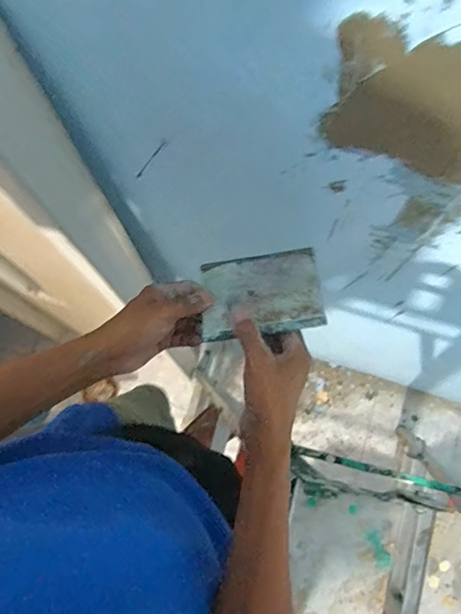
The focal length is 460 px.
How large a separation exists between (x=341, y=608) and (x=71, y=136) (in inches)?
24.35

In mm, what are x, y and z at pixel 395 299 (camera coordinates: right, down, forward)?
(331, -15, 890)

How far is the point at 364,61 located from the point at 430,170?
15.3 centimetres

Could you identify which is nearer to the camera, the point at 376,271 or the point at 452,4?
the point at 452,4

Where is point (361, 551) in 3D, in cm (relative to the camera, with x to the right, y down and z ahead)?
(12.4, 23.0, 42.7)

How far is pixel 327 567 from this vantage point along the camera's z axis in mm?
424

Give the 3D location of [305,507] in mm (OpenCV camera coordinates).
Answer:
(72, 191, 435)

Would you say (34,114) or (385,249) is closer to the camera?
(34,114)

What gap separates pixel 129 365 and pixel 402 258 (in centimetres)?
46.3

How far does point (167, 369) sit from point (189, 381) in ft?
0.395

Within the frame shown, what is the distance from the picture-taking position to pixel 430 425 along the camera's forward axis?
2.066 m

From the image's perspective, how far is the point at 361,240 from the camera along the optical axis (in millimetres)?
668

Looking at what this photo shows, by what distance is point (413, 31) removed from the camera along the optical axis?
310 millimetres

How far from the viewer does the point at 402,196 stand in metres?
0.515

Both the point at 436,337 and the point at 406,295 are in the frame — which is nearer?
the point at 406,295

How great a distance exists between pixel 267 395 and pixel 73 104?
417mm

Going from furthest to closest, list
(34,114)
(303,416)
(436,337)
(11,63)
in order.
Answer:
1. (303,416)
2. (436,337)
3. (34,114)
4. (11,63)

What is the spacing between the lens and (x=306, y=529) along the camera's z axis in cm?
43.0

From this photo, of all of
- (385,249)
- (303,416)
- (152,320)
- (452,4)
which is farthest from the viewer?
(303,416)

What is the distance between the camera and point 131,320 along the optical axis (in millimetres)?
424

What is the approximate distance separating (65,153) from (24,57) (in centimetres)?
15.8

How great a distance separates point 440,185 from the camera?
47.1 cm

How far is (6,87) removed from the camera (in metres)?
0.513
